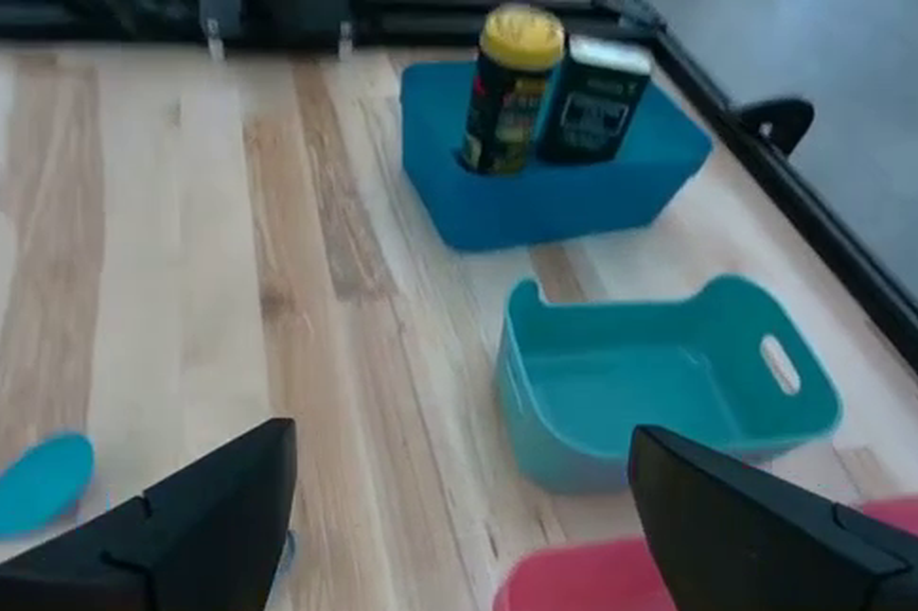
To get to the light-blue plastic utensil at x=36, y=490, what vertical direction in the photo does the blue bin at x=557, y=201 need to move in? down
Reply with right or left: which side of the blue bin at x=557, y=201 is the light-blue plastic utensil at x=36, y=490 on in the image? left
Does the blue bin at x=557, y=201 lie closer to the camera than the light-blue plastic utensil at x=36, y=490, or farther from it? farther
